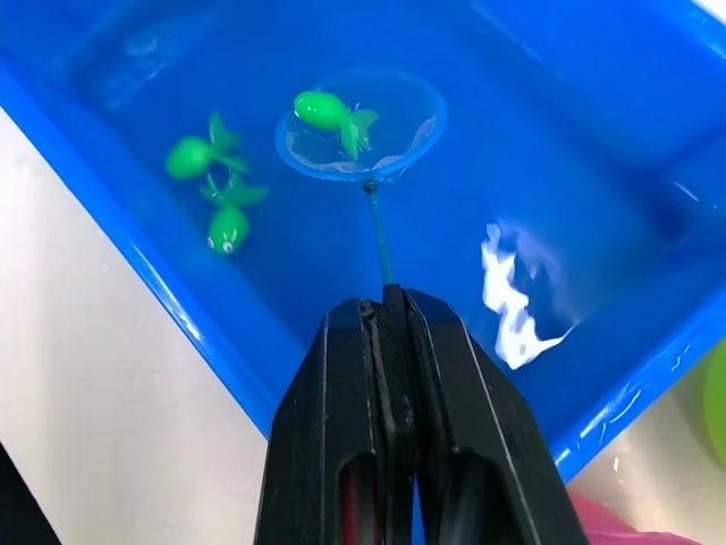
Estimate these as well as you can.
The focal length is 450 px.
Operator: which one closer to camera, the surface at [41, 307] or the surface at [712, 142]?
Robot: The surface at [712, 142]
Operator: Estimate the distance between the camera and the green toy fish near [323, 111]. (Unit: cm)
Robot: About 17.6 cm
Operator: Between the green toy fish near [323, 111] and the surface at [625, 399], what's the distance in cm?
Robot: About 14.2 cm
